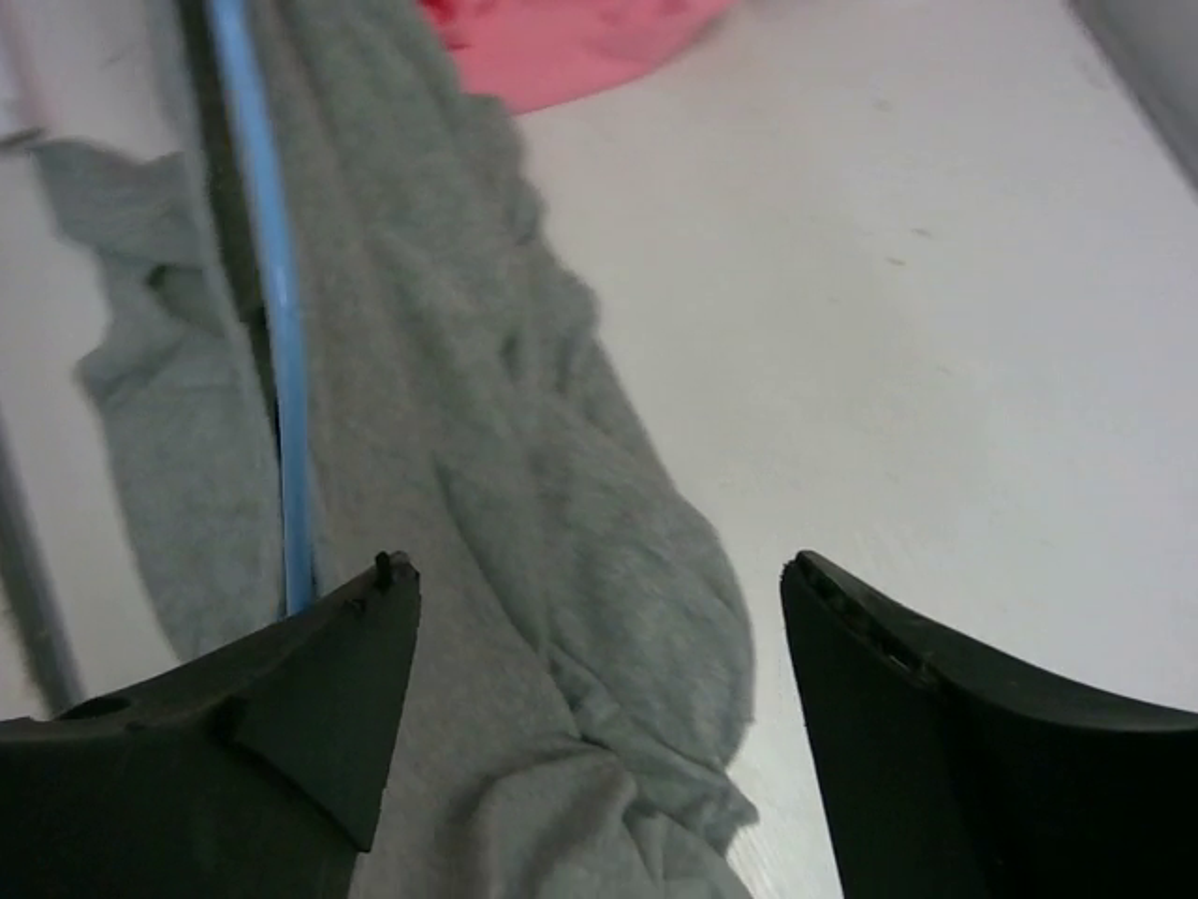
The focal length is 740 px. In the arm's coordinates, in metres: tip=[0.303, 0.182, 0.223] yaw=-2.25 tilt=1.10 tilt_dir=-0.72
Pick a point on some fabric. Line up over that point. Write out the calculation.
Fabric: at (575, 716)
Where the gripper would land: (564, 612)
Offset right in the image: about 0.005 m
Offset up in the image: about -0.046 m
Image right, in the arm's axes = (cos(yaw), sin(yaw)) = (cos(-2.25), sin(-2.25)) = (-0.628, -0.778)
Image up, in the arm's axes = (-sin(yaw), cos(yaw)) = (0.778, -0.628)
Move = offset right * image right + offset up * image up = 0.005 * (-0.628, -0.778) + (-0.046) * (0.778, -0.628) = (-0.039, 0.025) m
New position = tip + move = (0.303, 0.182) + (-0.039, 0.025) = (0.264, 0.207) m
Distance to move = sqrt((-0.039)^2 + 0.025^2) = 0.046 m
Lined up to begin with (within 0.02 m)? 0.046 >= 0.02, so no
